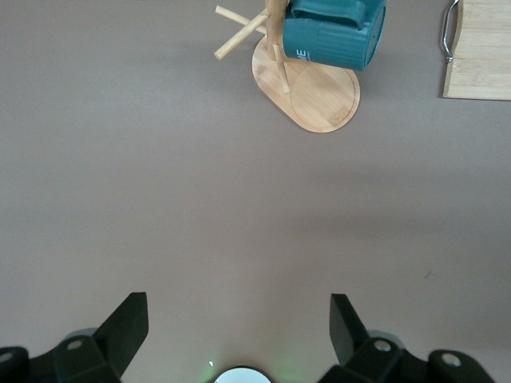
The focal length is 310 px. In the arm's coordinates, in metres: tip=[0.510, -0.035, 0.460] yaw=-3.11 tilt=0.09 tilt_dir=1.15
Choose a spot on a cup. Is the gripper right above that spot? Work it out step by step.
Cup: at (335, 33)
Going straight down, the gripper lands at: (261, 187)
Offset right in the image ≈ 0.090 m
Offset up in the image ≈ 0.202 m
Image right, in the arm's axes = (cos(yaw), sin(yaw)) = (cos(-3.11), sin(-3.11)) = (-1.000, -0.032)
Image up, in the arm's axes = (-sin(yaw), cos(yaw)) = (0.032, -1.000)
Move = offset right × image right + offset up × image up = 0.090 × (-1.000, -0.032) + 0.202 × (0.032, -1.000) = (-0.084, -0.205) m
New position = tip + move = (0.510, -0.035) + (-0.084, -0.205) = (0.426, -0.240) m
Distance to move = √((-0.084)² + (-0.205)²) = 0.222 m
Lined up (within 0.02 m)? 0.222 ≥ 0.02, so no
